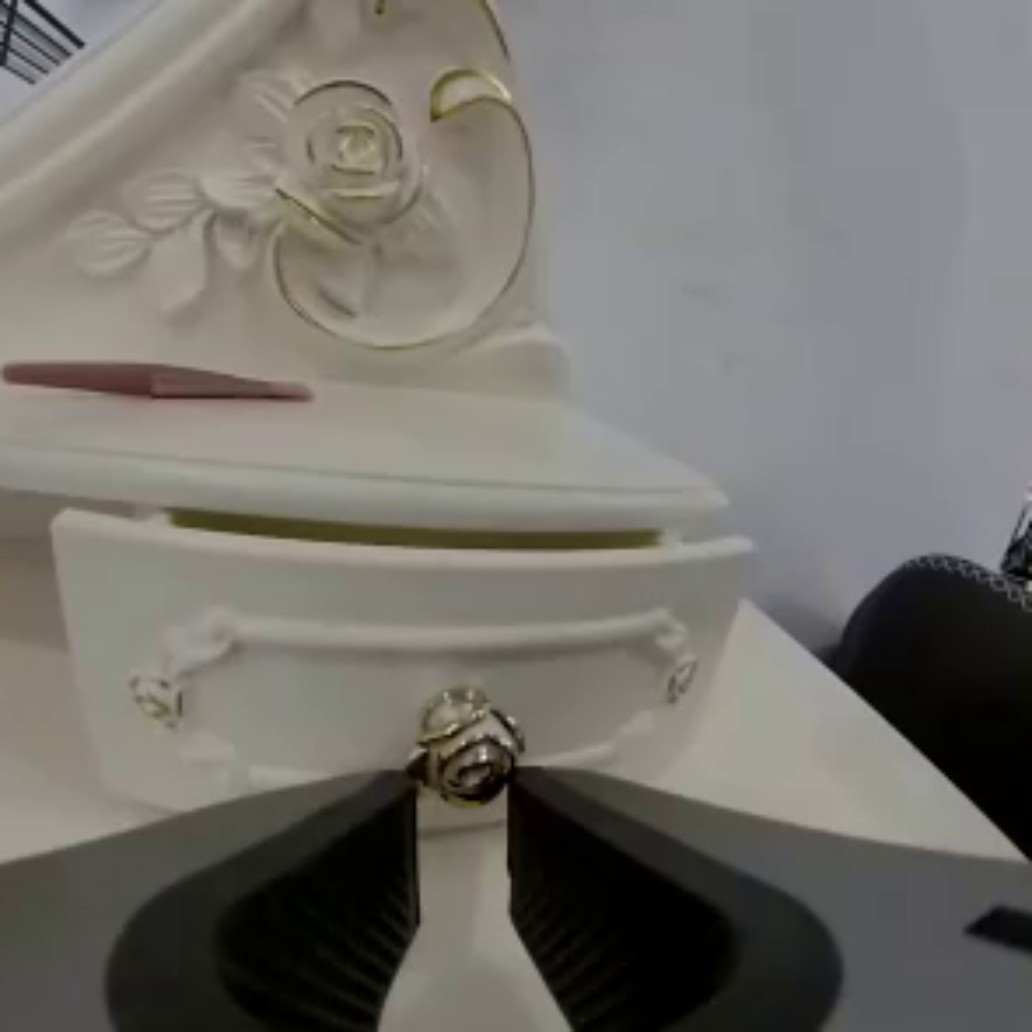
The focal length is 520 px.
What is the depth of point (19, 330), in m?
0.197
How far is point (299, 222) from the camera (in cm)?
19.8
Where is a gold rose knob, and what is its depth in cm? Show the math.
Position in the image: (470, 753)
Opposite edges: (442, 795), (489, 701)
Size in the image = sqrt((489 - 442)^2 + (795 - 701)^2) = 105 px
Actual size ≈ 1.9 cm
Distance from the camera = focal length * actual size / size in the image = 520 * 1.9 / 105 = 9.4 cm
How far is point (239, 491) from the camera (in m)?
0.118
